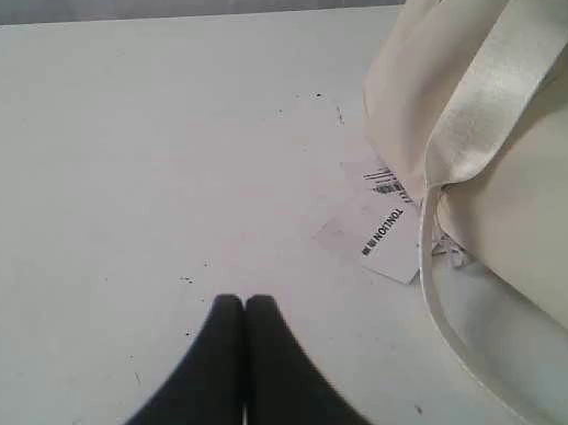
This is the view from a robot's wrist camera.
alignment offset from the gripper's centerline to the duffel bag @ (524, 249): 14.1 cm to the right, 5.0 cm down
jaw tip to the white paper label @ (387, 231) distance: 24.1 cm
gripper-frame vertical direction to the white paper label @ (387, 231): down
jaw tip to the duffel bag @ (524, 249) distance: 20.6 cm
